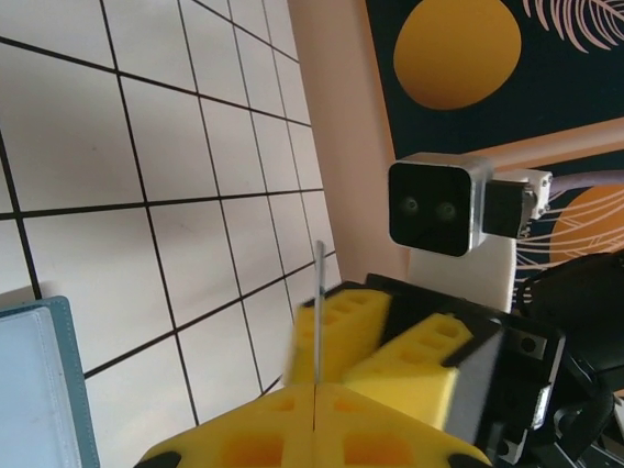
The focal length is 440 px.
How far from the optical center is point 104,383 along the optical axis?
0.27 m

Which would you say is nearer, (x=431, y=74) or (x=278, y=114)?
(x=278, y=114)

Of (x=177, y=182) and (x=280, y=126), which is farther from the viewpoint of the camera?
(x=280, y=126)

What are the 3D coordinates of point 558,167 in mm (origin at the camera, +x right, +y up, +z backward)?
(352, 95, -623)

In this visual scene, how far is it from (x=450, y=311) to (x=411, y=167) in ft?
0.21

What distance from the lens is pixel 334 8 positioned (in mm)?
707

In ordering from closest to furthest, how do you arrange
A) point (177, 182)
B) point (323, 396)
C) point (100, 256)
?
point (323, 396)
point (100, 256)
point (177, 182)

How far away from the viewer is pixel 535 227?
63.8 centimetres

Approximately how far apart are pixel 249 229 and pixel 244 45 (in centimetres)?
22.9

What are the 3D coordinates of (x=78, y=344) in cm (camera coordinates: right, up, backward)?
(-14.0, -6.6, -25.5)

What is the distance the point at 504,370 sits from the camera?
0.18m

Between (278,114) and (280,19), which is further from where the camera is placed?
(280,19)

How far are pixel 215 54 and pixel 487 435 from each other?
42.7 cm

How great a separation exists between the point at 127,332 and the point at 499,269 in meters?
0.23

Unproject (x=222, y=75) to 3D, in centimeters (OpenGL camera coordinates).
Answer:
(-9.5, 16.8, -46.3)

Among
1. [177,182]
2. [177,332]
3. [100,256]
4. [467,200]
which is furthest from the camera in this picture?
[177,182]

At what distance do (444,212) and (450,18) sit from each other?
0.57 meters

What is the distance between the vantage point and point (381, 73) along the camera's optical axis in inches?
27.30

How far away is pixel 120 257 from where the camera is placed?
0.30m

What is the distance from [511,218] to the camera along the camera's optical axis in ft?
0.61

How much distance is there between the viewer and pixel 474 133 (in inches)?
25.86

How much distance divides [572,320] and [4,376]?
0.29m

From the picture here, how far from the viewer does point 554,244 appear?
0.63 meters
